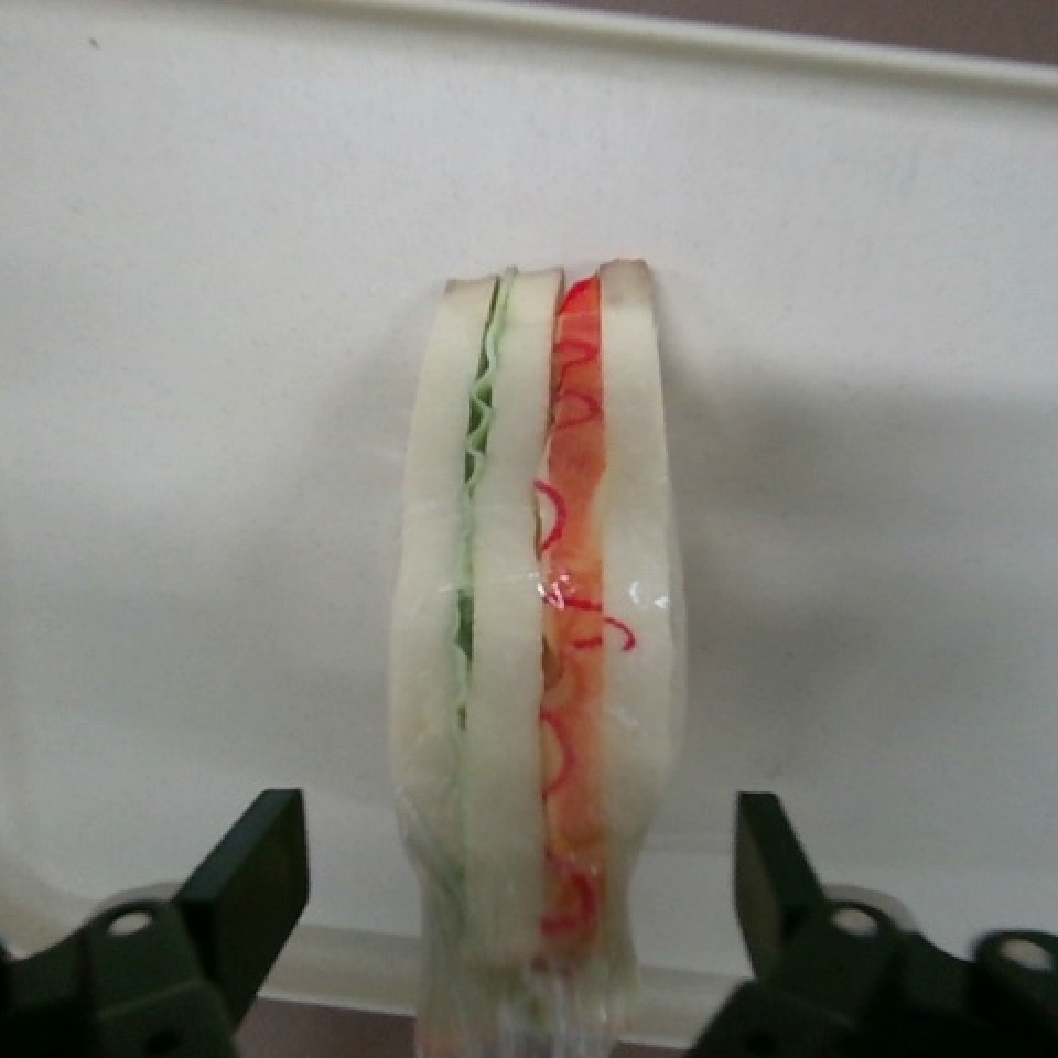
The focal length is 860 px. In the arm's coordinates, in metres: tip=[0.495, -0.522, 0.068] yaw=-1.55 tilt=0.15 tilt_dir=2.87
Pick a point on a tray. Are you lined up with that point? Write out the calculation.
Tray: at (973, 307)
Where the gripper would land: (526, 814)
Gap right in the image ≈ 0.097 m
Gap up in the image ≈ 0.090 m
Image right, in the arm's axes = (cos(yaw), sin(yaw)) = (cos(-1.55), sin(-1.55)) = (0.021, -1.000)
Image up, in the arm's axes = (-sin(yaw), cos(yaw)) = (1.000, 0.021)
Move = gap right × image right + gap up × image up = 0.097 × (0.021, -1.000) + 0.090 × (1.000, 0.021) = (0.092, -0.095) m
Goal = tip + move = (0.495, -0.522) + (0.092, -0.095) = (0.587, -0.617) m
Distance to move = √(0.092² + (-0.095)²) = 0.132 m
Lined up (within 0.02 m)? 0.132 ≥ 0.02, so no
